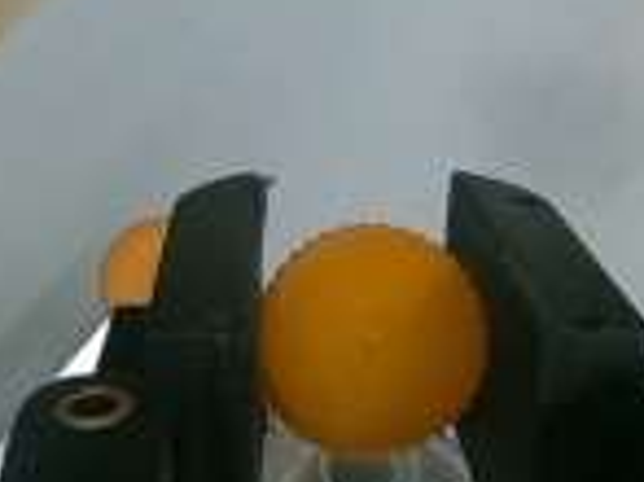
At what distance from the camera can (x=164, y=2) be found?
1.008ft

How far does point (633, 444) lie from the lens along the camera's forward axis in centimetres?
7.8

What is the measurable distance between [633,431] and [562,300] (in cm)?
1.2

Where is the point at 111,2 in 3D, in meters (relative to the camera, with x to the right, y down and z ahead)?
(-0.070, -0.079, 0.306)

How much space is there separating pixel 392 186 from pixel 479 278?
7.85 inches

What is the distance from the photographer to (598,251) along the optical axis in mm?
292

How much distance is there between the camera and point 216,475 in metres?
0.078

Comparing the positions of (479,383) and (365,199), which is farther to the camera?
(365,199)

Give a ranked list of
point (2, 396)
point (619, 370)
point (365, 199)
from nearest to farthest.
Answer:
1. point (619, 370)
2. point (2, 396)
3. point (365, 199)

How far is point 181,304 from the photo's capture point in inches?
3.17

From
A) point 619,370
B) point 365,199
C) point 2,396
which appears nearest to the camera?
point 619,370

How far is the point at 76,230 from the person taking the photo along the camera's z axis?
0.931ft

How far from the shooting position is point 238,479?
7.9cm

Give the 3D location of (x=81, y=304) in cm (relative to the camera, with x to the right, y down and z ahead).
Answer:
(-7.1, 1.9, 27.8)

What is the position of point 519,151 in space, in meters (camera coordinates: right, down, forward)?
(0.061, -0.028, 0.300)

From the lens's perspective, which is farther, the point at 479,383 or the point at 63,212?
the point at 63,212

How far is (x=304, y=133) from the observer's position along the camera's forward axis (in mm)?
297

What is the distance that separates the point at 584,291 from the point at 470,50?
238mm

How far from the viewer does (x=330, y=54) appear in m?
0.305

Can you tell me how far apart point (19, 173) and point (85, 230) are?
2.8cm

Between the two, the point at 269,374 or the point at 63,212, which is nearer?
the point at 269,374

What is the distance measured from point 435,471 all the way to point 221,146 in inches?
5.26
